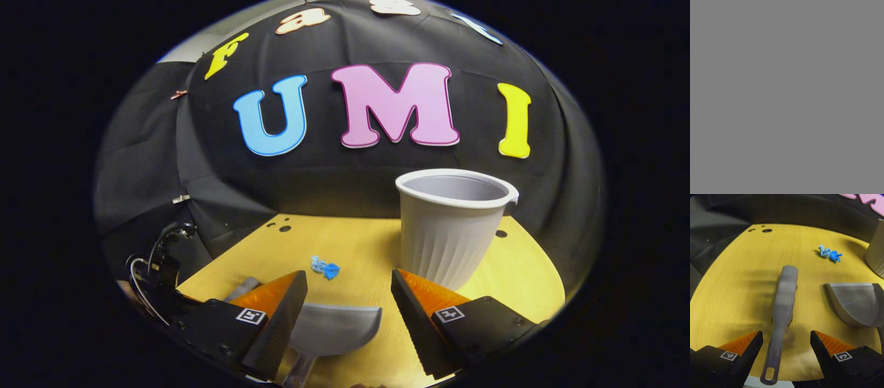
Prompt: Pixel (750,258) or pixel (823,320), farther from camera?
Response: pixel (750,258)

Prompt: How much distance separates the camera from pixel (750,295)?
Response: 8.6 inches

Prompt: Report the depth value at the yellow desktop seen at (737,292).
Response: 8.7 inches

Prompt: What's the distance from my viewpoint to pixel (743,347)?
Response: 3.5 inches

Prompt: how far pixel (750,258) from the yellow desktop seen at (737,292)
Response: 5.4 inches

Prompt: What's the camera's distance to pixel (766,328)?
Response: 7.1 inches

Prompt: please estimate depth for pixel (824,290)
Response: 9.3 inches

